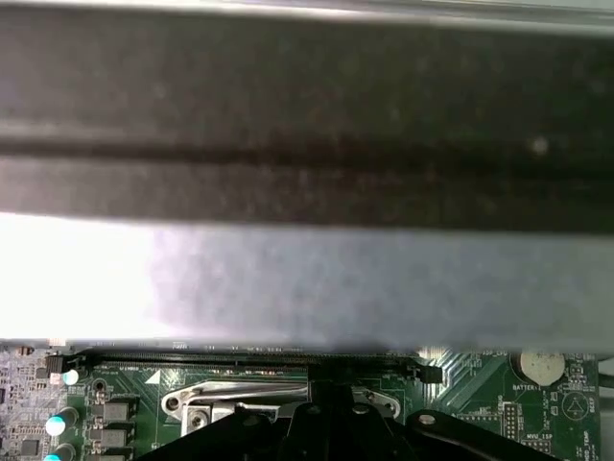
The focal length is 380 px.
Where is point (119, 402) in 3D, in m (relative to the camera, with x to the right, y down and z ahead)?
(-0.078, 0.069, 0.155)

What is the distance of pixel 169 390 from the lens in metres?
0.163

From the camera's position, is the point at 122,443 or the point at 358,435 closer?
the point at 358,435

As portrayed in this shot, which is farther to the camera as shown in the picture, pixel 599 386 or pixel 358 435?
pixel 599 386

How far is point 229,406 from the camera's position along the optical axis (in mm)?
157

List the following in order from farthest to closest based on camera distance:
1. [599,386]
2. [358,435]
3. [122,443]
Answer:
[599,386] > [122,443] > [358,435]

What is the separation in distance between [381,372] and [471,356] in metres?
0.042

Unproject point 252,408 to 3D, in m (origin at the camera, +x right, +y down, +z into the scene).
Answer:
(-0.023, 0.074, 0.161)

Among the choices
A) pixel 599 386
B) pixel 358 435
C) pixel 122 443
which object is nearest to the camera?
pixel 358 435

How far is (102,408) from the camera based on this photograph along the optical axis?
0.161 m

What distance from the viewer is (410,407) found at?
0.542 ft

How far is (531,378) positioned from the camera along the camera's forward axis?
16.4 cm

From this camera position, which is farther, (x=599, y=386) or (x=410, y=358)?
(x=599, y=386)

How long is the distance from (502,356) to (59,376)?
194 mm

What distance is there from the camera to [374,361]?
16.5 centimetres

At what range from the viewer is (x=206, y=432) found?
0.093m

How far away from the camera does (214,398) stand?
161 mm

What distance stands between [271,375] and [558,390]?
0.130 m

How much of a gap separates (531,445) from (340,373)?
0.091 m

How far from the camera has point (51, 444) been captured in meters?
0.159

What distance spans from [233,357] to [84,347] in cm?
6.1

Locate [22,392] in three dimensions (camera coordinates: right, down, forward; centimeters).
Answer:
(-12.2, 6.7, 16.1)

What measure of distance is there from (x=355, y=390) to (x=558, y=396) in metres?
0.093
